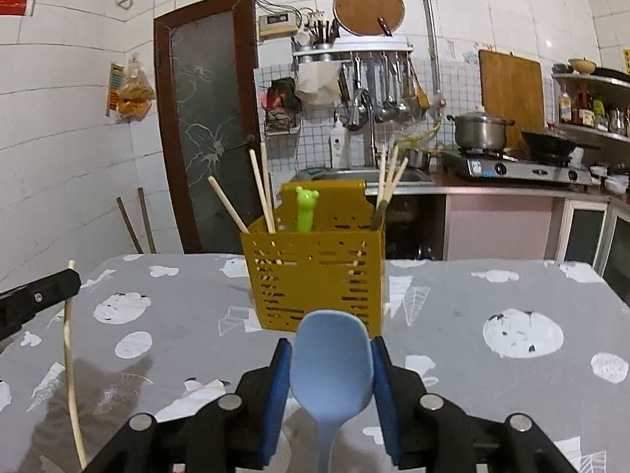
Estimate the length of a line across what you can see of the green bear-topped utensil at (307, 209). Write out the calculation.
Physical span: about 4.4 cm
Endpoints: (307, 188), (307, 232)
Apparent span = 232 - 188 = 44 px
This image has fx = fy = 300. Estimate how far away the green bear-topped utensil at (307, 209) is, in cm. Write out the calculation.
Distance = focal length * physical span / apparent span = 300 * 4.4 / 44 = 30.0 cm
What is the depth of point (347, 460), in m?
0.20
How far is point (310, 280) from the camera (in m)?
0.33
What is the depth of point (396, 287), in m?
0.42
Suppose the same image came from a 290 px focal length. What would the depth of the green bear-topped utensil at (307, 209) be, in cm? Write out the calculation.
Distance = focal length * physical span / apparent span = 290 * 4.4 / 44 = 29.0 cm
